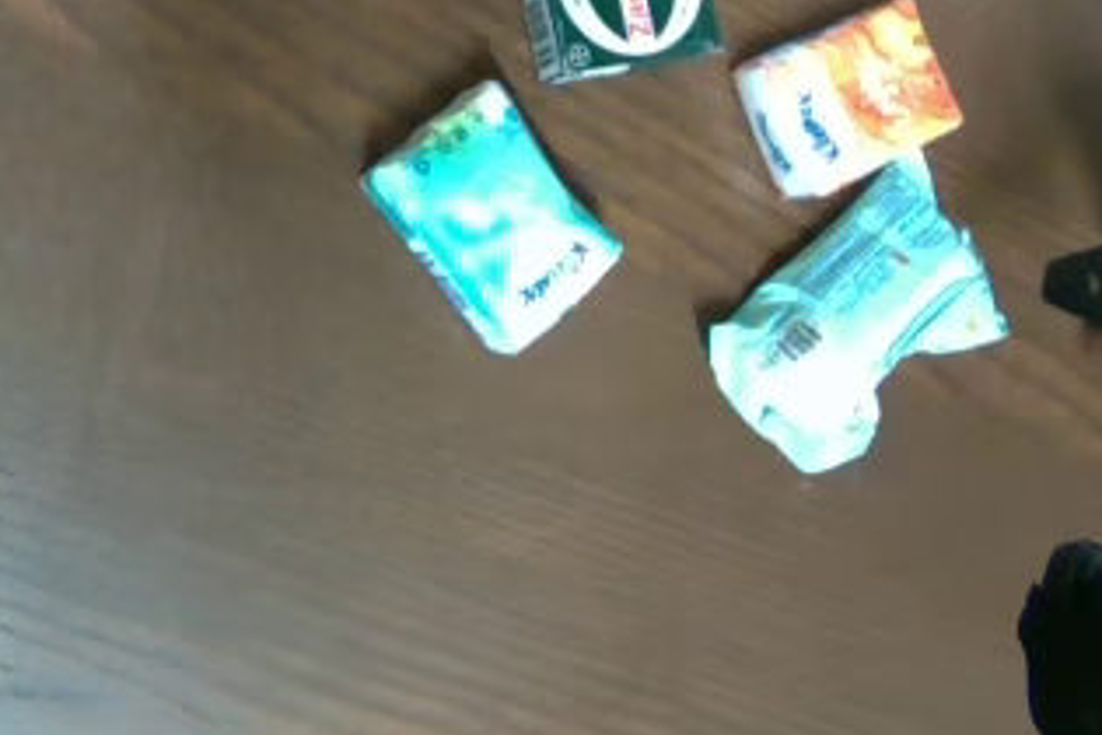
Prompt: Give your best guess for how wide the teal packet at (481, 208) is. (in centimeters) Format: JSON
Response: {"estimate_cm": 5.1}

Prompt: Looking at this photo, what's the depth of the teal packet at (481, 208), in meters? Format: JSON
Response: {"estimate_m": 0.360}

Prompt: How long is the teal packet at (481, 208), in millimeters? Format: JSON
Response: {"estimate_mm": 75}

